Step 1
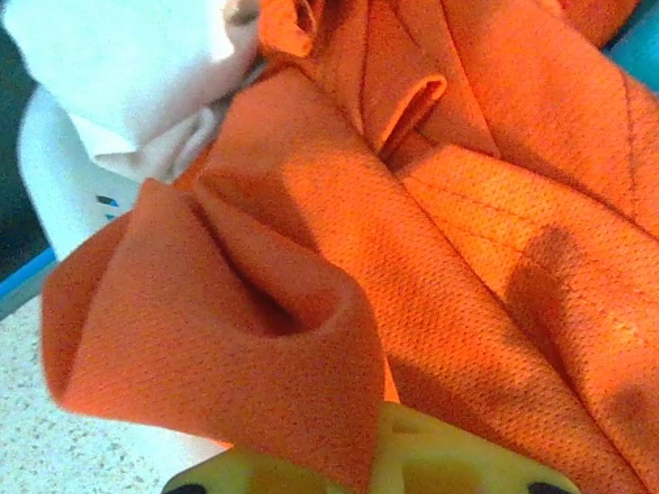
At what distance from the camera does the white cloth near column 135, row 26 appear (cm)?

14.5

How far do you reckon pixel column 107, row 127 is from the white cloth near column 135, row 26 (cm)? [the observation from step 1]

3.5

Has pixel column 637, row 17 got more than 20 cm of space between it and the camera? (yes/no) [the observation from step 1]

No.

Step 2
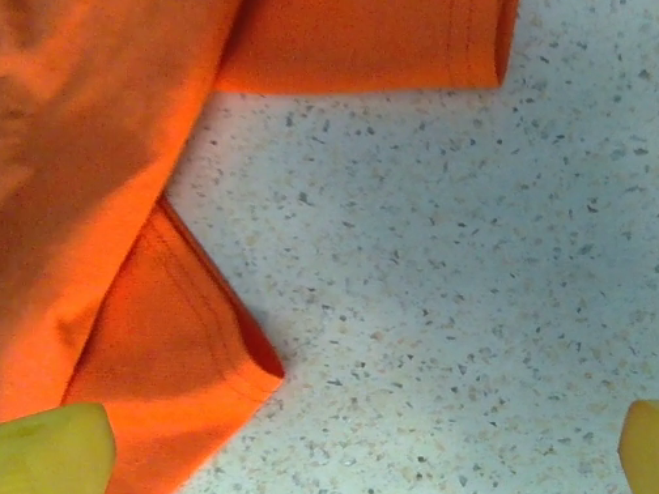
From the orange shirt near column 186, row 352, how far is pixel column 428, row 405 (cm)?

9.3

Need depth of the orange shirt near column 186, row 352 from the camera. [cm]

19.8

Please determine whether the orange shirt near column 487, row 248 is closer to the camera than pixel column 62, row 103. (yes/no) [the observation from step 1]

Yes.

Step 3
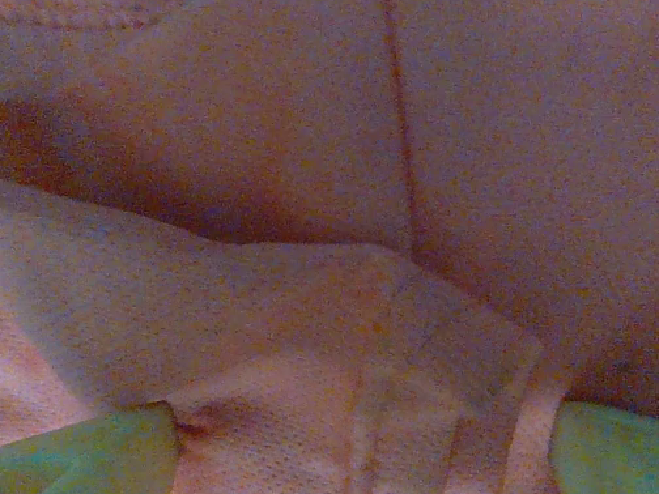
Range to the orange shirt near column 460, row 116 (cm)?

8.9

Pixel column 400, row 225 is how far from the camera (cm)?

9.2

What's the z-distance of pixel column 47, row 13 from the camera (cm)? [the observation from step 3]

10.1

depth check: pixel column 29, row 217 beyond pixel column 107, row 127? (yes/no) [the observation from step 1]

Yes.

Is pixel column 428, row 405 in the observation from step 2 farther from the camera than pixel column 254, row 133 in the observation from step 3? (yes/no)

Yes.

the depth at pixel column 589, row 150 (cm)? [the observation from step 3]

8.6

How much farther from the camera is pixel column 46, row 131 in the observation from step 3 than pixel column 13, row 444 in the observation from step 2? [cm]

2.4

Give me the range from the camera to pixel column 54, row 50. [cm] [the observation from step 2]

22.8

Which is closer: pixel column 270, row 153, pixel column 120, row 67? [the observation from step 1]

pixel column 270, row 153

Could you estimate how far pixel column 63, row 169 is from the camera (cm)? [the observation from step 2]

21.4

